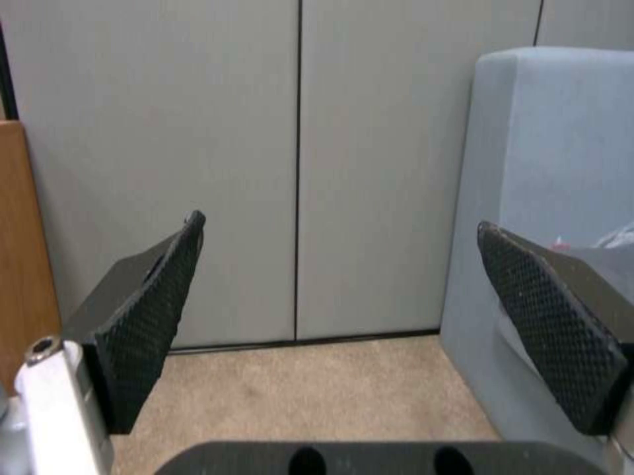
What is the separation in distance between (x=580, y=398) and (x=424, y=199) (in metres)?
0.721

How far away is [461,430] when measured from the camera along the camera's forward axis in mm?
636

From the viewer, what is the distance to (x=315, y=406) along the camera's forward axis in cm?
66.8

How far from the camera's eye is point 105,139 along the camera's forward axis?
2.110 ft

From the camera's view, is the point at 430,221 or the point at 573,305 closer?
the point at 573,305

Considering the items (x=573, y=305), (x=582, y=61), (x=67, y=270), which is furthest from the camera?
(x=67, y=270)

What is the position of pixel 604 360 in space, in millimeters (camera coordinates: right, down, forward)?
(64, 20, 71)

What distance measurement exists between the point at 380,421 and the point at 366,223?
12.93 inches

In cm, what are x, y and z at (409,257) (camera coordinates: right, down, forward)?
(23.3, 3.4, 80.2)

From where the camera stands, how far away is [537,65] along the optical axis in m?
0.559

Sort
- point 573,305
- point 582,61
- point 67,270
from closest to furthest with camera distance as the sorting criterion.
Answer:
point 573,305
point 582,61
point 67,270

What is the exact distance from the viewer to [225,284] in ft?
2.505

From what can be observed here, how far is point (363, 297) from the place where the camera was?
0.819m

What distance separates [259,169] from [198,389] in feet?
1.249

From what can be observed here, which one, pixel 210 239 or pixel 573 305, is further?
pixel 210 239

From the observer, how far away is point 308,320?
81.8cm

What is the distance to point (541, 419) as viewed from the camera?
521mm

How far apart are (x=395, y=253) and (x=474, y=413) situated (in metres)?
0.310

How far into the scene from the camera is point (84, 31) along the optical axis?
23.29 inches

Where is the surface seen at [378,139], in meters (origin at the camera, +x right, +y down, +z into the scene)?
(0.140, -0.168, 0.718)

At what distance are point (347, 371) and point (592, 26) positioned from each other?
81.3 cm

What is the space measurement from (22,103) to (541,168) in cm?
98.2

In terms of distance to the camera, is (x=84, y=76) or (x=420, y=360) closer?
(x=84, y=76)
